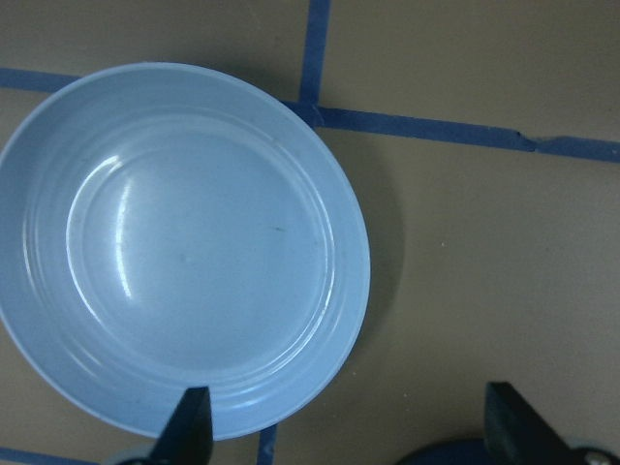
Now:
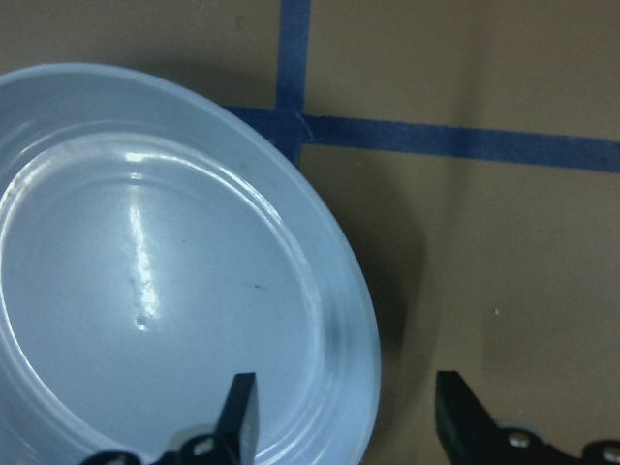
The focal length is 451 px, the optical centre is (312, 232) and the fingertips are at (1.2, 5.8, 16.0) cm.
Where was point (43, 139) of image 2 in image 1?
[123, 118]
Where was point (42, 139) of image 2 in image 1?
[122, 117]
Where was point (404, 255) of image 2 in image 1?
[382, 206]
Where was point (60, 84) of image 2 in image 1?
[150, 78]
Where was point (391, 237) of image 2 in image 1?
[374, 194]
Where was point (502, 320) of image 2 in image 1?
[446, 250]
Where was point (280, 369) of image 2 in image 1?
[291, 291]
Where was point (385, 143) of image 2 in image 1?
[372, 128]
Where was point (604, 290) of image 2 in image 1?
[509, 228]
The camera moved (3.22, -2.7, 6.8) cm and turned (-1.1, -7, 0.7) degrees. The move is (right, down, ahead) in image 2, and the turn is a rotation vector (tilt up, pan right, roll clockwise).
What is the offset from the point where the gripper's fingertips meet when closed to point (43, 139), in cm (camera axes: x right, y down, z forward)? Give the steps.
In image 1: (123, 118)
Lens distortion: small
Without the rotation = (123, 118) rotated by (1.1, 7, -0.7) degrees = (183, 116)
Disparity in x = 183 - 43 = 140 px
Pixels from centre = 183 - 312 = -129 px
Depth = (focal length * move right - pixels from centre * move ahead) / disparity = (451 * 3.22 - (-129) * 6.8) / 140 = (1452.22 - (-877.2)) / 140 = 2329.42 / 140 = 16.6 cm
Right of the camera = (x - centre x) * depth / focal length = (43 - 312) * 16.6 / 451 = -9.9 cm
Down from the camera = (y - centre y) * depth / focal length = (139 - 232) * 16.6 / 451 = -3.4 cm
Offset = (right, down, depth) - fingertips = (-9.9, -3.4, 16.6) - (1.2, 5.8, 16.0) = (-11.1, -9.2, 0.6) cm
Between the fingers? no
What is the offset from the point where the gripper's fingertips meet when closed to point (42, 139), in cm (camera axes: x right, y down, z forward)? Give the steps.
In image 1: (122, 117)
Lens distortion: small
Without the rotation = (122, 117) rotated by (1.1, 7, -0.7) degrees = (182, 115)
Disparity in x = 182 - 42 = 140 px
Pixels from centre = 182 - 312 = -130 px
Depth = (focal length * move right - pixels from centre * move ahead) / disparity = (451 * 3.22 - (-130) * 6.8) / 140 = (1452.22 - (-884)) / 140 = 2336.22 / 140 = 16.7 cm
Right of the camera = (x - centre x) * depth / focal length = (42 - 312) * 16.7 / 451 = -10.0 cm
Down from the camera = (y - centre y) * depth / focal length = (139 - 232) * 16.7 / 451 = -3.4 cm
Offset = (right, down, depth) - fingertips = (-10.0, -3.4, 16.7) - (1.2, 5.8, 16.0) = (-11.2, -9.2, 0.7) cm
Between the fingers? no
